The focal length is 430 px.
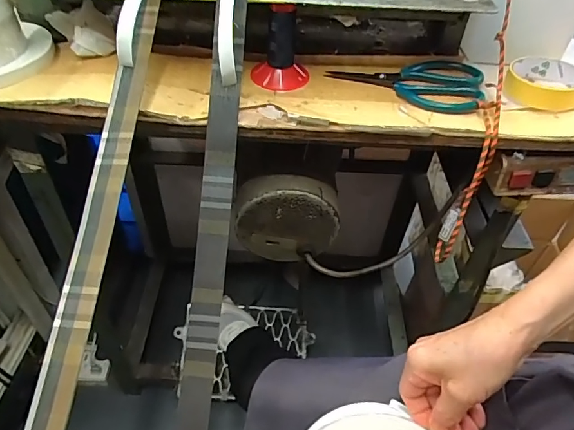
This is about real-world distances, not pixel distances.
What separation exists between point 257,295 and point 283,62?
91.0cm

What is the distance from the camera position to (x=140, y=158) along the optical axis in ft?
3.32

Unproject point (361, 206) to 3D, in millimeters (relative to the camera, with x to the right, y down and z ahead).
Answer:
(193, -21, 1113)

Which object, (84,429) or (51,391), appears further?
(84,429)

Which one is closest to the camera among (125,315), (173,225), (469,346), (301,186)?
(469,346)

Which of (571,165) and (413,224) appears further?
(413,224)

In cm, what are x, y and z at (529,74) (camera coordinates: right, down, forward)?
(29.1, -16.8, 51.7)

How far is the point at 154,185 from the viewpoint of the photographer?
1079 mm

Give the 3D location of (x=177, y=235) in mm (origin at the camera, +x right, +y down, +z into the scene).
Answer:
(-308, 57, 1209)

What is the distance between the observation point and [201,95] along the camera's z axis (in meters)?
0.48

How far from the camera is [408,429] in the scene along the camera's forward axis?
1.146ft

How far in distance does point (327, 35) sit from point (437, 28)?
0.14 meters

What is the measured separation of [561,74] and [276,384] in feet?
1.63

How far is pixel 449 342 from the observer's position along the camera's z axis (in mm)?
325

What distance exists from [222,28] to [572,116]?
379 millimetres

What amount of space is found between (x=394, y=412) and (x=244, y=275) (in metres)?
0.95

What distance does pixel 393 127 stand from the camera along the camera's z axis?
0.44 m

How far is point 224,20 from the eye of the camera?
0.43 metres

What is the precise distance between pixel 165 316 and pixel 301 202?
75.4cm

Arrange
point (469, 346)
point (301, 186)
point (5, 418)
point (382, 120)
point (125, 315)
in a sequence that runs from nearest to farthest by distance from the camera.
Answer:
point (469, 346) → point (382, 120) → point (301, 186) → point (5, 418) → point (125, 315)

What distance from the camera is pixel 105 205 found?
37.9 cm

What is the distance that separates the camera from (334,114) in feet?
1.51

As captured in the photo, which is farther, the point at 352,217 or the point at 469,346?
the point at 352,217
